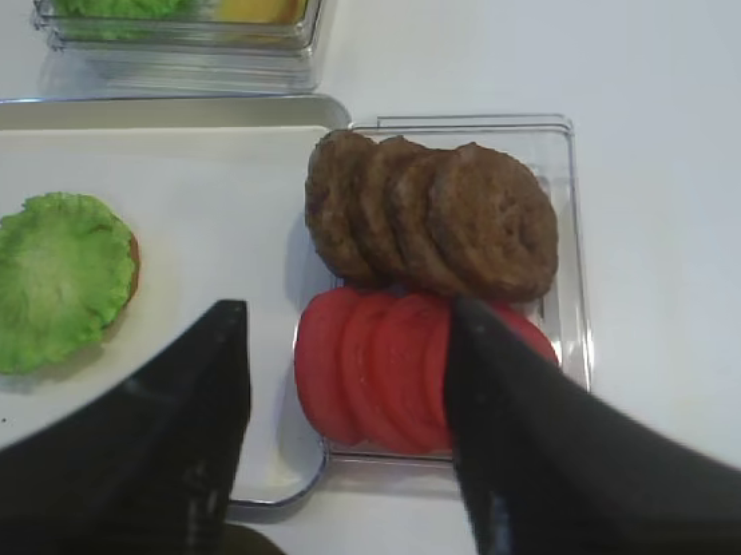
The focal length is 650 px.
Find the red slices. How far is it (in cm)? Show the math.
Location: (385, 369)
Edge pixels: (371, 293), (371, 443)
Apparent size = 443 - 293 = 150 px
True size ≈ 7.6 cm
Depth = focal length · true size / apparent size = 650 · 7.6 / 150 = 32.9 cm
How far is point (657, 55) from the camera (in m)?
0.446
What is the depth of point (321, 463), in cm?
33.9
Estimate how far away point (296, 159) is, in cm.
44.5
